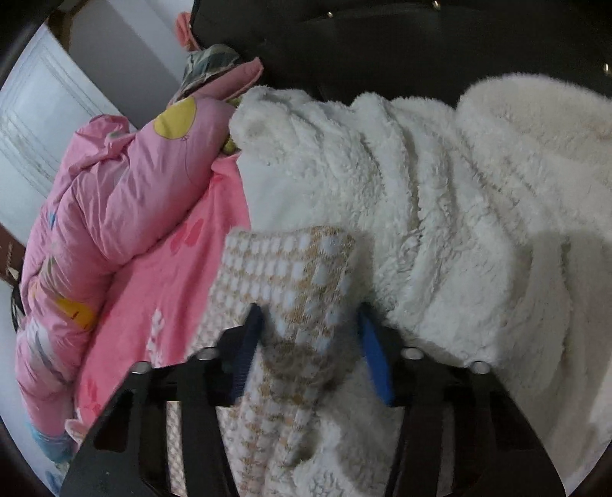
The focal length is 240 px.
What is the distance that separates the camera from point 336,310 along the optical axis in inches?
3.98

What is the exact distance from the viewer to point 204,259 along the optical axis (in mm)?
240

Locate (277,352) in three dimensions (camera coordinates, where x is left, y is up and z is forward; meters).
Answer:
(0.016, -0.048, 0.102)

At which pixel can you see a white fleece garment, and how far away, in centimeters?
[440, 198], 10.1 centimeters

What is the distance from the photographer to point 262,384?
9.9cm

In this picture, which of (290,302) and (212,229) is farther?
(212,229)

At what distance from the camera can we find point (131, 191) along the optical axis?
0.945 ft

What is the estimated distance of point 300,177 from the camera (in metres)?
0.154

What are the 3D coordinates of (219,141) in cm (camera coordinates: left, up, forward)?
(14.0, 16.5, 30.6)

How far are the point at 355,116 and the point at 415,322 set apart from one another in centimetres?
15.0

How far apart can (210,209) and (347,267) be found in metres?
0.233

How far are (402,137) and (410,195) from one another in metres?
0.049

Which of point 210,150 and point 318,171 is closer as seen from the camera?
point 318,171

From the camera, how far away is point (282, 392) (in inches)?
3.75

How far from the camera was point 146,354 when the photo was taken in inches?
8.79

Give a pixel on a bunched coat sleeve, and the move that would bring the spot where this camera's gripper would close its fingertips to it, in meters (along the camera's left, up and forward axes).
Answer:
(291, 283), offset (0.011, 0.021, -0.019)

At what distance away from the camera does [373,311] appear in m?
0.105

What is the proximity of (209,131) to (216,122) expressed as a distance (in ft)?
0.059

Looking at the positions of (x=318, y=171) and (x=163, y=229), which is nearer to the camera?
(x=318, y=171)
